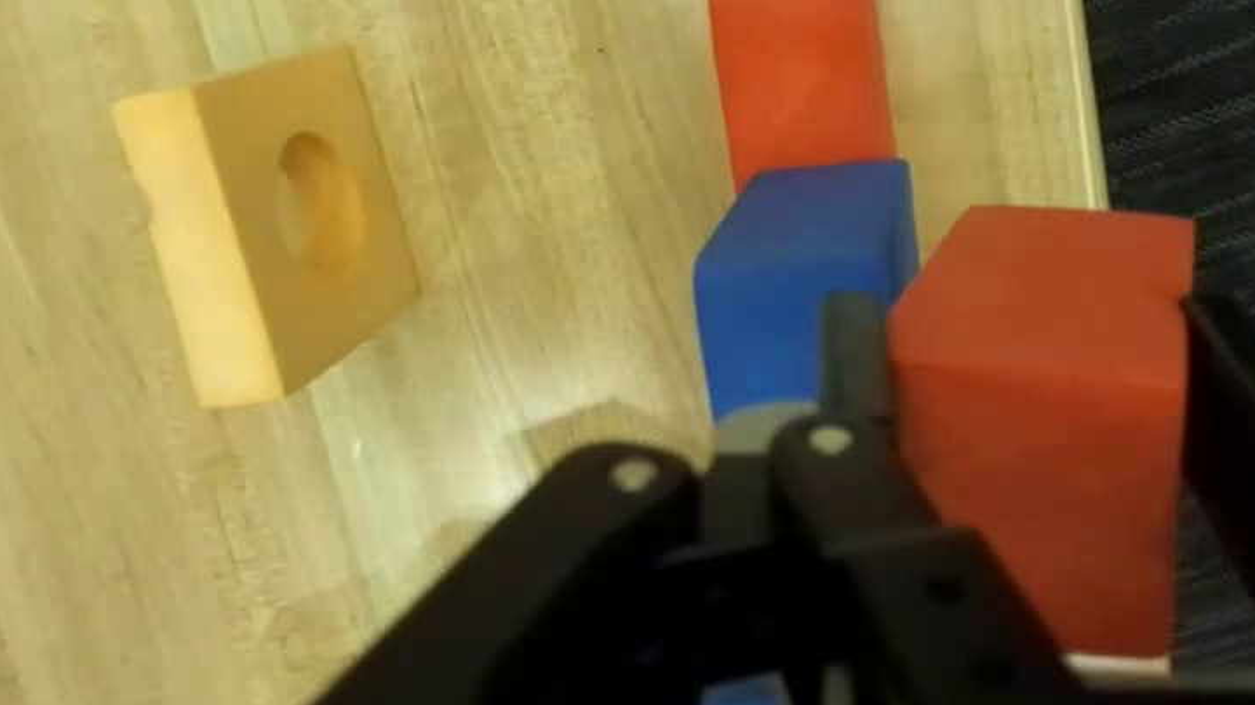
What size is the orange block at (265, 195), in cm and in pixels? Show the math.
Physical size ~ 7.4 cm
Edges: (230, 74), (319, 375)
Apparent size = sqrt((319 - 230)**2 + (375 - 74)**2) = 314 px
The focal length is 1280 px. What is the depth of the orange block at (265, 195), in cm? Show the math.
Depth = focal length * physical size / apparent size = 1280 * 7.4 / 314 = 30.2 cm
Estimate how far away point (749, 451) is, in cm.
13.1
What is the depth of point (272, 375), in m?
0.293
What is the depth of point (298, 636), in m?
0.407
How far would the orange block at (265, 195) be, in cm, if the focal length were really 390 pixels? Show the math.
Depth = focal length * physical size / apparent size = 390 * 7.4 / 314 = 9.2 cm
